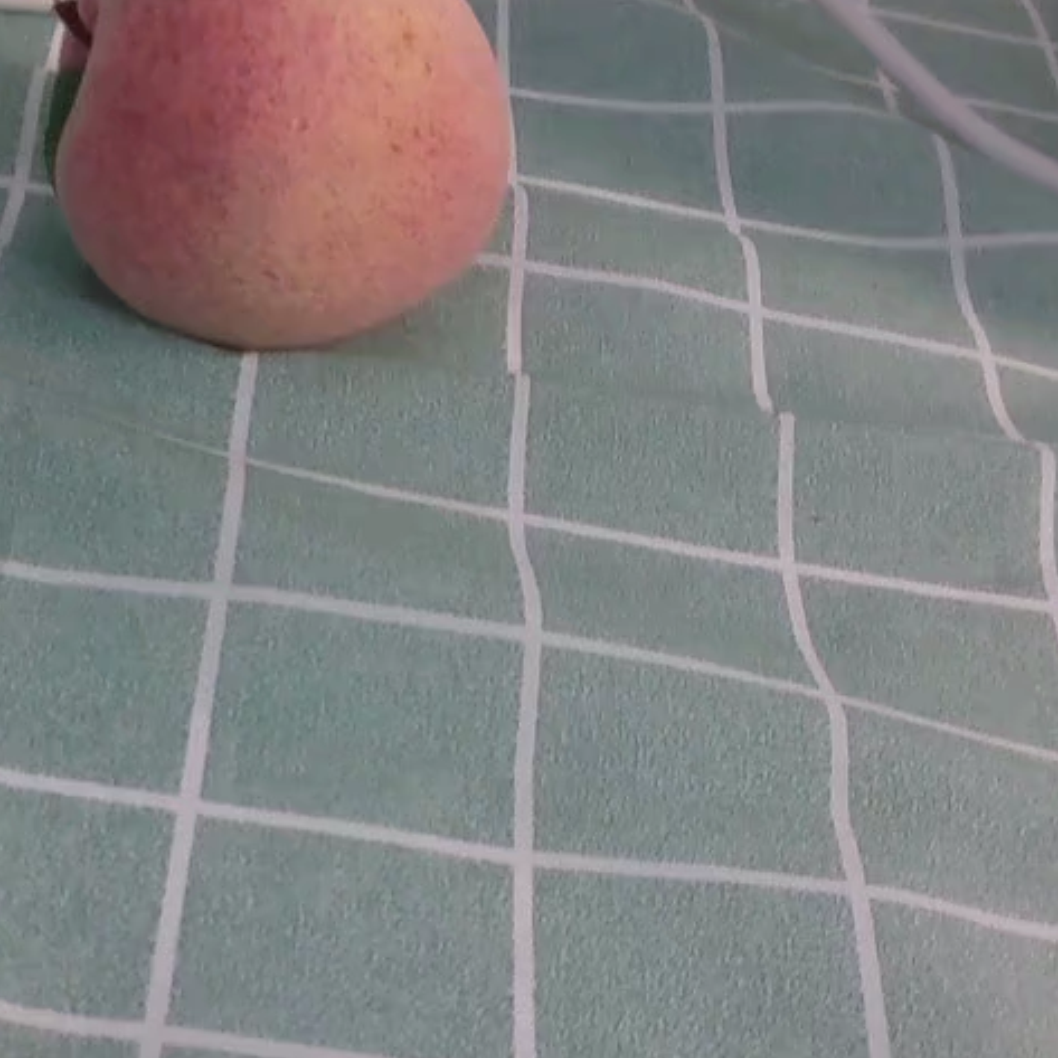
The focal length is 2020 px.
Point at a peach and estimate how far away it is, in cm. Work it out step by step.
Pixel: (282, 135)
Edge pixels: (54, 135), (508, 135)
Span in the image = 508 - 54 = 454 px
Physical span ~ 7.5 cm
Depth = focal length * physical span / span in the image = 2020 * 7.5 / 454 = 33.4 cm
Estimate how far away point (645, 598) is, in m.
0.34
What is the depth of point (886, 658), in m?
0.35
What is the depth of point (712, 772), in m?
0.32
